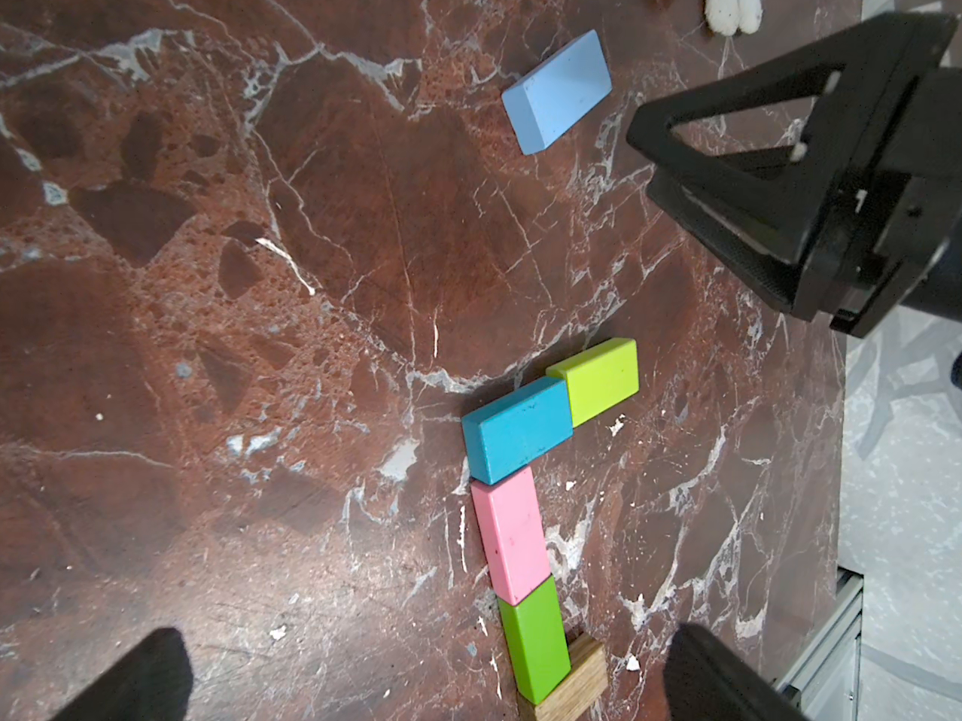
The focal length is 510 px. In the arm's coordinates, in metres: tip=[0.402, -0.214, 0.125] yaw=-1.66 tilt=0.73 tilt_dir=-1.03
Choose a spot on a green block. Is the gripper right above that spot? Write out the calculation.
Green block: pixel (528, 620)
Going straight down, the gripper lands at: (249, 496)
Offset right in the image ≈ 0.134 m
Offset up in the image ≈ -0.082 m
Image right, in the arm's axes = (cos(yaw), sin(yaw)) = (cos(-1.66), sin(-1.66)) = (-0.089, -0.996)
Image up, in the arm's axes = (-sin(yaw), cos(yaw)) = (0.996, -0.089)
Move = offset right * image right + offset up * image up = 0.134 * (-0.089, -0.996) + (-0.082) * (0.996, -0.089) = (-0.094, -0.126) m
Target = tip + move = (0.402, -0.214) + (-0.094, -0.126) = (0.308, -0.340) m
Distance to move = sqrt((-0.094)^2 + (-0.126)^2) = 0.157 m
Lined up (within 0.02 m)? 0.157 >= 0.02, so no
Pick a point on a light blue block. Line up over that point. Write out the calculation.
Light blue block: pixel (553, 96)
Going straight down, the gripper lands at: (249, 496)
Offset right in the image ≈ 0.137 m
Offset up in the image ≈ 0.158 m
Image right, in the arm's axes = (cos(yaw), sin(yaw)) = (cos(-1.66), sin(-1.66)) = (-0.089, -0.996)
Image up, in the arm's axes = (-sin(yaw), cos(yaw)) = (0.996, -0.089)
Move = offset right * image right + offset up * image up = 0.137 * (-0.089, -0.996) + 0.158 * (0.996, -0.089) = (0.145, -0.151) m
Target = tip + move = (0.402, -0.214) + (0.145, -0.151) = (0.547, -0.365) m
Distance to move = sqrt(0.145^2 + (-0.151)^2) = 0.209 m
Lined up before moving (within 0.02 m)? 0.209 >= 0.02, so no
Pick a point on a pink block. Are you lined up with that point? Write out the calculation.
Pink block: pixel (508, 513)
Going straight down, the gripper lands at: (249, 496)
Offset right in the image ≈ 0.118 m
Offset up in the image ≈ -0.027 m
Image right, in the arm's axes = (cos(yaw), sin(yaw)) = (cos(-1.66), sin(-1.66)) = (-0.089, -0.996)
Image up, in the arm's axes = (-sin(yaw), cos(yaw)) = (0.996, -0.089)
Move = offset right * image right + offset up * image up = 0.118 * (-0.089, -0.996) + (-0.027) * (0.996, -0.089) = (-0.037, -0.115) m
Target = tip + move = (0.402, -0.214) + (-0.037, -0.115) = (0.365, -0.329) m
Distance to move = sqrt((-0.037)^2 + (-0.115)^2) = 0.121 m
Lined up (within 0.02 m)? 0.121 >= 0.02, so no
